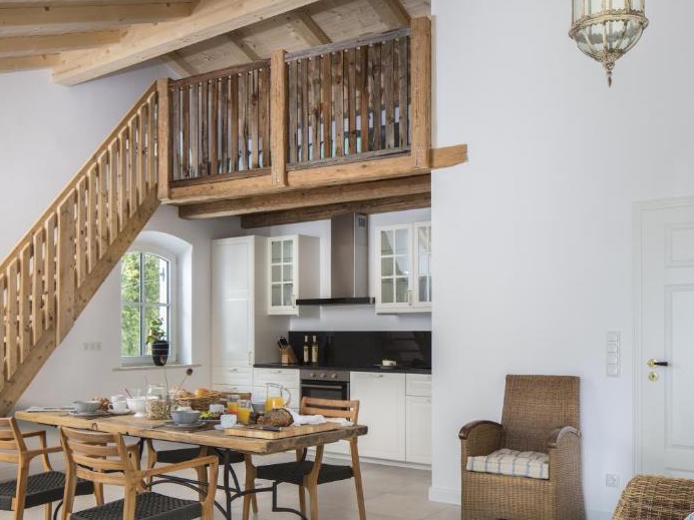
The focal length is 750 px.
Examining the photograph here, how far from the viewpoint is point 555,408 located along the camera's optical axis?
5.42 m

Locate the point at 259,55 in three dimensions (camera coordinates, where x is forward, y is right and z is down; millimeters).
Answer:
(9460, -1118, -2599)

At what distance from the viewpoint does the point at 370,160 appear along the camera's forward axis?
6.42 meters

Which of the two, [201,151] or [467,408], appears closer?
[467,408]

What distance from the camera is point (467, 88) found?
609 cm

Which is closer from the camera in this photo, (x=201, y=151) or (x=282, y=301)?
(x=201, y=151)

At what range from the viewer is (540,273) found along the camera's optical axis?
573cm

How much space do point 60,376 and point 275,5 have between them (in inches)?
170

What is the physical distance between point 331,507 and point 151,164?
408 centimetres

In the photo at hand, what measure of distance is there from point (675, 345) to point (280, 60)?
13.7 ft

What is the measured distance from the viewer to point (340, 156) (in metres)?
6.59

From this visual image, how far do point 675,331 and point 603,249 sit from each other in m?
0.73

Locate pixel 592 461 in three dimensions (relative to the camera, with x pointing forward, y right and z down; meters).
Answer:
(5.44, 1.75, 1.45)

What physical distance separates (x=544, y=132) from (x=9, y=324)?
4.68 m

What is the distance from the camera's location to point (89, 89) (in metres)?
8.18

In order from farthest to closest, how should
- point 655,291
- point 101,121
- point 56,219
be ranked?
point 101,121
point 56,219
point 655,291

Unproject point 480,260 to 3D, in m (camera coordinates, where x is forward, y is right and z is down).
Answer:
(6.02, 1.06, 0.00)

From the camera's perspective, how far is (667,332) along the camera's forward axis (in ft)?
17.1

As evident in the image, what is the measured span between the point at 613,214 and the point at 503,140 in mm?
1032

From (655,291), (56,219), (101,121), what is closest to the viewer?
(655,291)

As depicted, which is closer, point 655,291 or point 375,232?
point 655,291

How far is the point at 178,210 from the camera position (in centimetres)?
898

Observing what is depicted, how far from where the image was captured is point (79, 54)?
24.6ft
